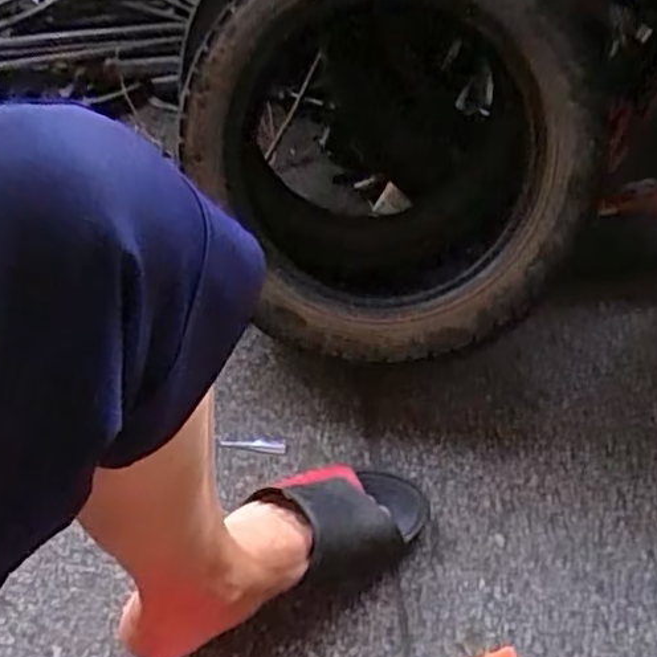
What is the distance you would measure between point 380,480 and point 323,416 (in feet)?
0.300

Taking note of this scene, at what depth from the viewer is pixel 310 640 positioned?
619mm

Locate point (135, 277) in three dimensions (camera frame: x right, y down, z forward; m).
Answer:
(-0.063, -0.016, 0.263)

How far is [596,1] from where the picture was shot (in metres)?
1.101

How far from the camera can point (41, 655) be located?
0.615 metres

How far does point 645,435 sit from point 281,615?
36.9 centimetres

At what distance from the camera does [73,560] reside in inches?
25.77

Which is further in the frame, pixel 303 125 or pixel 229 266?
pixel 303 125

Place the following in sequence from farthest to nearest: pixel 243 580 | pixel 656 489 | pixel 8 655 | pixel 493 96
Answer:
pixel 493 96
pixel 656 489
pixel 8 655
pixel 243 580

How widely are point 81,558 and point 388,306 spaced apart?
33.9 centimetres

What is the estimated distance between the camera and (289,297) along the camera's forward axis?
0.723 m

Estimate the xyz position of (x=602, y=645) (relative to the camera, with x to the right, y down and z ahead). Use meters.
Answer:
(0.218, 0.254, 0.615)

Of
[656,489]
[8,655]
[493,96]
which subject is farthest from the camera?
[493,96]

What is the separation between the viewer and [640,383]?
0.753 metres

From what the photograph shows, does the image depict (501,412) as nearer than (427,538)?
No

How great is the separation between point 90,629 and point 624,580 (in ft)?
1.438

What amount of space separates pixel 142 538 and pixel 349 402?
0.355 metres

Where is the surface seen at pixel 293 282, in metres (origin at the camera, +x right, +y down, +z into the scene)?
(-0.032, -0.041, 0.733)

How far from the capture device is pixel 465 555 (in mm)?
655

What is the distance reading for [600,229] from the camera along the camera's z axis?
83.0cm

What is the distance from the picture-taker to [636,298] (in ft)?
2.642

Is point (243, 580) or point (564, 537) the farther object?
point (564, 537)

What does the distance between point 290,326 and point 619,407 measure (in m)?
0.319
